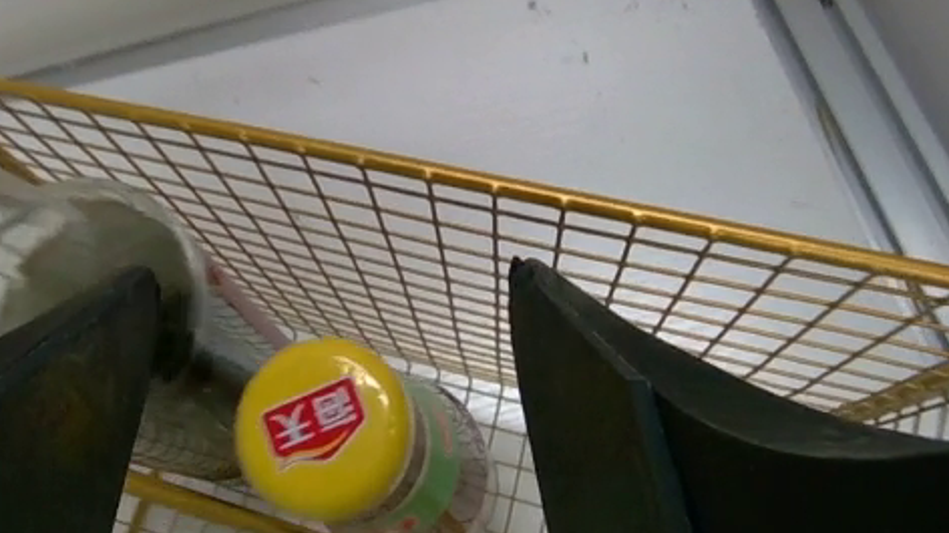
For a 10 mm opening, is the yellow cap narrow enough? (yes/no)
No
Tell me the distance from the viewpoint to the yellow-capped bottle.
It's about 146 mm away.
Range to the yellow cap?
It's about 149 mm away.
